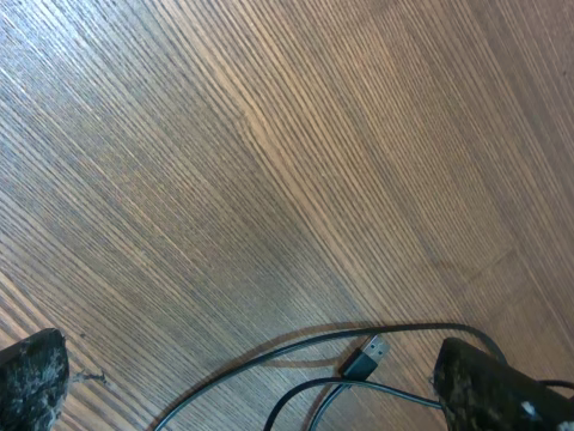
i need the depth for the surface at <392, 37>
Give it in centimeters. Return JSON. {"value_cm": 19.7}
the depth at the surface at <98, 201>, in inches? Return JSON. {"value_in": 6.6}
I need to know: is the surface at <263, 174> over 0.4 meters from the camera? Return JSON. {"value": false}
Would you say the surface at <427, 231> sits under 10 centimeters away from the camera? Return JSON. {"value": false}
